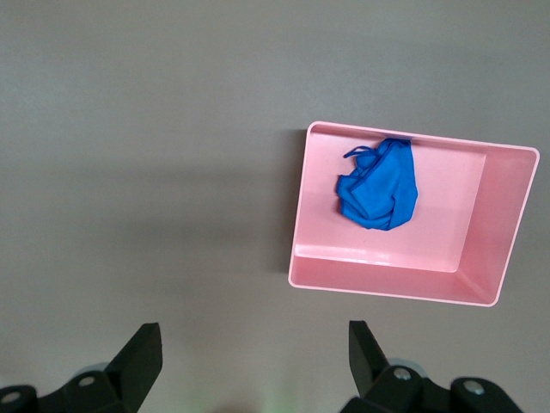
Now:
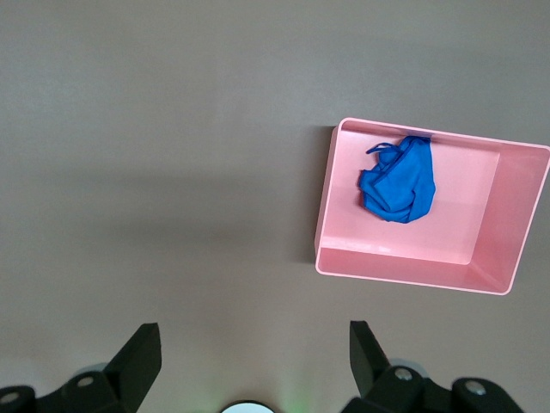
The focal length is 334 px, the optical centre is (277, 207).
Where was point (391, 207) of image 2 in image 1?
[370, 214]
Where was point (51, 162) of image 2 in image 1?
[14, 172]
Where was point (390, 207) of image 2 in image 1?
[369, 214]
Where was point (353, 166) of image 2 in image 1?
[330, 171]
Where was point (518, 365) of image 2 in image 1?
[511, 376]
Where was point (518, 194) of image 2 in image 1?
[505, 198]
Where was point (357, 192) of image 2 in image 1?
[335, 198]
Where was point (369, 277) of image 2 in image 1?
[347, 289]
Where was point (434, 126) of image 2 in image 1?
[414, 127]
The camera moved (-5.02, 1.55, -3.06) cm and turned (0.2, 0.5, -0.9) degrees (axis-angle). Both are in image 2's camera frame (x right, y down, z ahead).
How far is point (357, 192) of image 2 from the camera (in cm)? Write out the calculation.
Match in image 1: (335, 198)
Lens distortion: small
Without the rotation = (335, 198) rotated by (-0.2, -0.5, 0.9) degrees = (332, 200)
Parallax in x = 332 - 357 = -25 px
Pixels from centre = 332 - 277 = 55 px
Depth = (focal length × move right - pixels from centre × move ahead) / parallax = (334 × (-5.02) - 55 × (-3.06)) / (-25) = (-1676.68 - (-168.3)) / (-25) = -1508.38 / (-25) = 60.3 cm
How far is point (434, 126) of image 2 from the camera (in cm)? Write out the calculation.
Match in image 1: (414, 127)
Lens distortion: small
Without the rotation = (414, 127) rotated by (-0.2, -0.5, 0.9) degrees = (412, 131)
Parallax in x = 412 - 434 = -22 px
Pixels from centre = 412 - 277 = 135 px
Depth = (focal length × move right - pixels from centre × move ahead) / parallax = (334 × (-5.02) - 135 × (-3.06)) / (-22) = (-1676.68 - (-413.1)) / (-22) = -1263.58 / (-22) = 57.4 cm
